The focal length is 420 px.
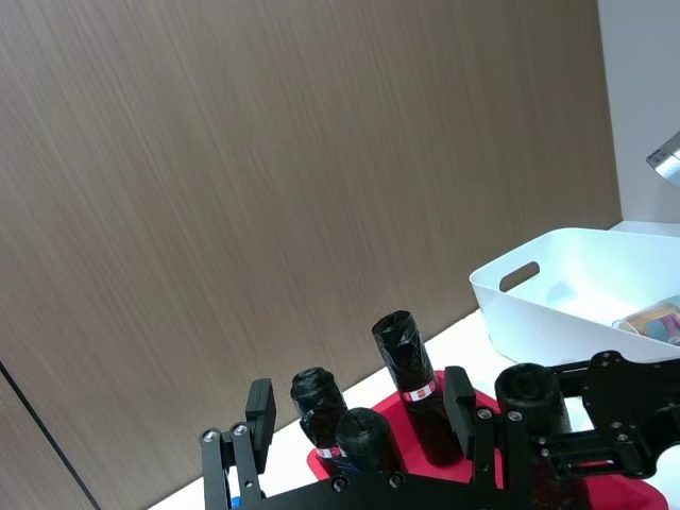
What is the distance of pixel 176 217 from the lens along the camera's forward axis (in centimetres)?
48.5

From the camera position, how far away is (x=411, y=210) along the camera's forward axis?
626mm

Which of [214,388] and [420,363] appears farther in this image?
[214,388]

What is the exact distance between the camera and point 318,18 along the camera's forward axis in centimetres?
52.6

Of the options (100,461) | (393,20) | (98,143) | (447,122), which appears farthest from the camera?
(447,122)

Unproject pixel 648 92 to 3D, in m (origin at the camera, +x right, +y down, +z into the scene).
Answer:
(0.537, -0.276, 0.728)

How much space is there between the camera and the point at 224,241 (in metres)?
0.513

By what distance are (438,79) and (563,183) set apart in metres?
0.329

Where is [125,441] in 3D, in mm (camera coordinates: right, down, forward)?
(-257, 227, 491)

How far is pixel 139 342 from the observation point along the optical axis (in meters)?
0.485

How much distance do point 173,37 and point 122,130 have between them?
0.117 metres

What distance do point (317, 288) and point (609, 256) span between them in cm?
40.7

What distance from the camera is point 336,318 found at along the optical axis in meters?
0.594

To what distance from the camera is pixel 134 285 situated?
0.474 meters

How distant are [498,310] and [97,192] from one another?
485mm

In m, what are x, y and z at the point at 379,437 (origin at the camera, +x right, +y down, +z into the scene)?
(0.025, 0.126, 0.281)

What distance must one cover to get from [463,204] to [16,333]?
60.4cm

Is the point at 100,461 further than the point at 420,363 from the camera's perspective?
Yes

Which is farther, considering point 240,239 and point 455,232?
point 455,232

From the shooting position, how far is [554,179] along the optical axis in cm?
75.1

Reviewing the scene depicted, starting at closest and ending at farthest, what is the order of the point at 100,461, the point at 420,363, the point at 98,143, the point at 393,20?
the point at 420,363 < the point at 98,143 < the point at 100,461 < the point at 393,20

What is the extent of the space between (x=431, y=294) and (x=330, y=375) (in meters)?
0.329

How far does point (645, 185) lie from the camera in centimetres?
79.1
